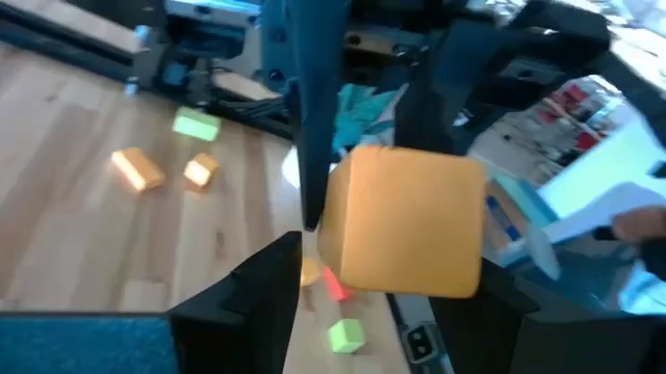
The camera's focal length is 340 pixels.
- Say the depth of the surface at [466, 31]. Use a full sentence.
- Along the camera's viewing axis, the surface at [466, 31] is 12.8 cm out.
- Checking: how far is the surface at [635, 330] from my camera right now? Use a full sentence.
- In camera coordinates, the surface at [635, 330] has a depth of 4.1 cm.
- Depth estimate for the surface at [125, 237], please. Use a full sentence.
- The depth of the surface at [125, 237] is 37.8 cm.
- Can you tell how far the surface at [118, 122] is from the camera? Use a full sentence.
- Looking through the camera, the surface at [118, 122] is about 48.5 cm away.
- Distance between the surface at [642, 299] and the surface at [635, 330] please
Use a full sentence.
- The vector from the surface at [642, 299] to the surface at [635, 330] has a length of 171.6 cm.
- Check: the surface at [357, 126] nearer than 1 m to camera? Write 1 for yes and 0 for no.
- 1
